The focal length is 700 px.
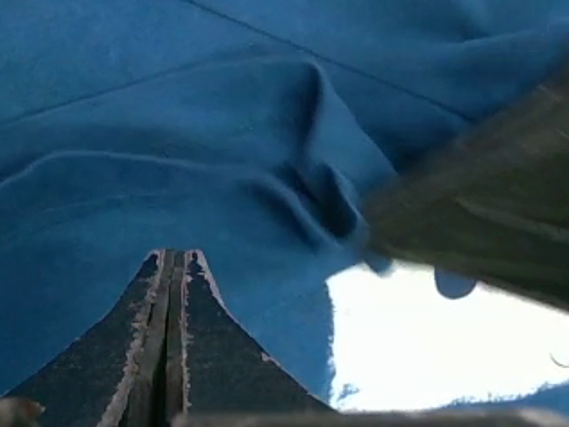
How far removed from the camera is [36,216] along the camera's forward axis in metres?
0.184

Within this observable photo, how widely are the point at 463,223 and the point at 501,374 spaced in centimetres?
10.8

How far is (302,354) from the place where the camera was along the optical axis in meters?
0.237

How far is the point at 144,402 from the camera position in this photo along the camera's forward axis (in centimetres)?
7.7

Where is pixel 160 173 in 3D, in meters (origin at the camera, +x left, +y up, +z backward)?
(0.036, 0.012, -0.201)

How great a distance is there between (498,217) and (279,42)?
0.085 meters

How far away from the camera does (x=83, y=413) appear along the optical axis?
7.0 centimetres

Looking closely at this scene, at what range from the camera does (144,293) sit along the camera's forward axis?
0.115m

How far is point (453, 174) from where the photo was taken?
0.206 m

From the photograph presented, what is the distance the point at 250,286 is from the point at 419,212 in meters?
0.055

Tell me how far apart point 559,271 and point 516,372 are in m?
0.103

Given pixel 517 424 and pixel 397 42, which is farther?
pixel 397 42

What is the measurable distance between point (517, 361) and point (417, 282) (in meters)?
0.067

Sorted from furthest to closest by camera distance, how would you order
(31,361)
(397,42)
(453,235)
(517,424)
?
(397,42) > (453,235) > (31,361) > (517,424)

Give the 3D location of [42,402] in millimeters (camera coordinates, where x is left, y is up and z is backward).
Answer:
(25, -20, -73)

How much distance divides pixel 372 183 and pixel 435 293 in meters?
0.064

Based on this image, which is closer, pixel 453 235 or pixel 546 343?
pixel 453 235

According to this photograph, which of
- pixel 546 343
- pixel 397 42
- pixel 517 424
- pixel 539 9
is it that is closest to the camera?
pixel 517 424

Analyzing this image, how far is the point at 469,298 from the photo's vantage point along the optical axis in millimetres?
282

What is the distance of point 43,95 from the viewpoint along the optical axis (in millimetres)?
182

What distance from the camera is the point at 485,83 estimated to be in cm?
25.1

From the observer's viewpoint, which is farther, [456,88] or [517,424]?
[456,88]

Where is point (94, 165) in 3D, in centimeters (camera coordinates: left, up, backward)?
(5.3, 1.3, -18.9)
